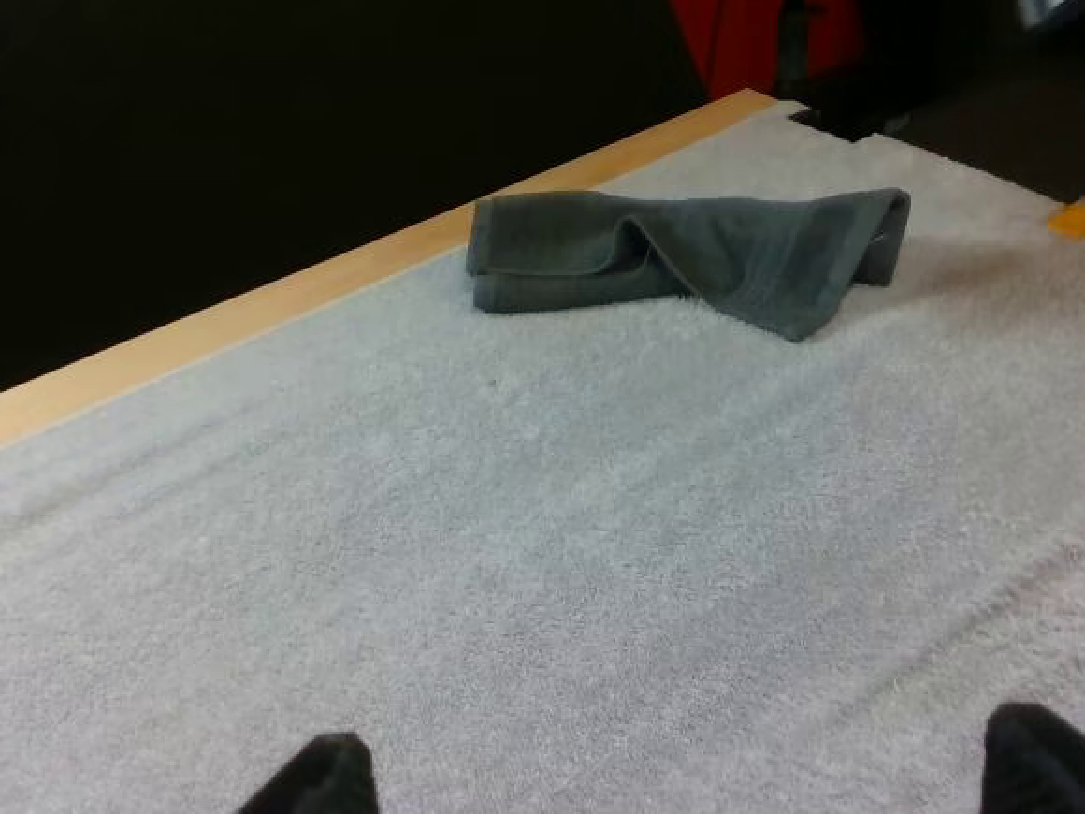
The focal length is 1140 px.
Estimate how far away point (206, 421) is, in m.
0.59
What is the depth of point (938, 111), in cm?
86.0
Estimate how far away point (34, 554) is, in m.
0.52
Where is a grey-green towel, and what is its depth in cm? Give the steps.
Pixel: (775, 266)
Endpoints: (466, 266), (895, 264)
Size in pixels = √((895 − 466)² + (266 − 264)²) = 429 px
Physical size ≈ 24.9 cm
Depth = focal length × physical size / size in pixels = 1140 × 24.9 / 429 = 66.2 cm
